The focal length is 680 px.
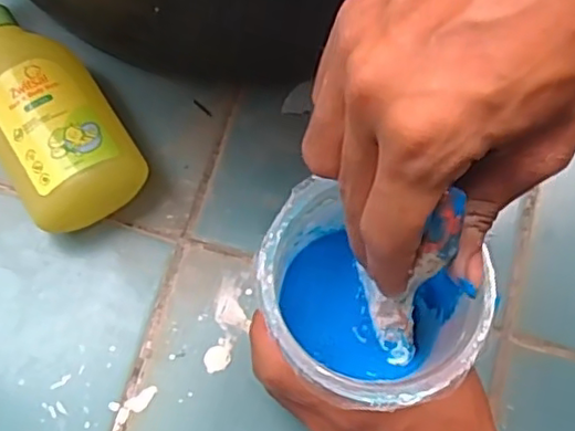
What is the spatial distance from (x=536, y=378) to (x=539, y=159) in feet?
0.77

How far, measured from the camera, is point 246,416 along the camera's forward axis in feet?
1.29

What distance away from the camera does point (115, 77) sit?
1.486 feet

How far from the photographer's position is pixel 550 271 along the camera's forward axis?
1.421 feet

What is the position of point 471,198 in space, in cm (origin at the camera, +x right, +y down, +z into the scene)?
(6.0, -0.6, 22.5)

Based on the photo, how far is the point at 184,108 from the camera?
451mm

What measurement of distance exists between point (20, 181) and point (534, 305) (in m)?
0.32

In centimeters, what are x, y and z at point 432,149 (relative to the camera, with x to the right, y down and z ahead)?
(3.9, -1.8, 18.6)

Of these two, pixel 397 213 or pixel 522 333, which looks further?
pixel 522 333

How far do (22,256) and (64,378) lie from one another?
0.08 metres

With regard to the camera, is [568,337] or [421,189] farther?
[568,337]

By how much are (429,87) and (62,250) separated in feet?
0.97

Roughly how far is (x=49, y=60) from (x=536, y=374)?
343mm

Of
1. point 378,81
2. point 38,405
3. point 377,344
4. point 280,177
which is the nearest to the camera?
point 378,81

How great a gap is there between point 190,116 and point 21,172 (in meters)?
0.12

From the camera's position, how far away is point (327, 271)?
32.0 centimetres

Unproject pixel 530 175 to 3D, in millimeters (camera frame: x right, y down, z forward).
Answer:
(76, -13, 216)

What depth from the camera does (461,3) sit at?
0.607 feet

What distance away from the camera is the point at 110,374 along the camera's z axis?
0.40m

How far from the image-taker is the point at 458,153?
18.8cm

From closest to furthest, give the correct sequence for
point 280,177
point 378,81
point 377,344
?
point 378,81
point 377,344
point 280,177

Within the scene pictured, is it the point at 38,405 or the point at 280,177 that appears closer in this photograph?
the point at 38,405

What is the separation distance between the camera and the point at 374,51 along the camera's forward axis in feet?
0.64
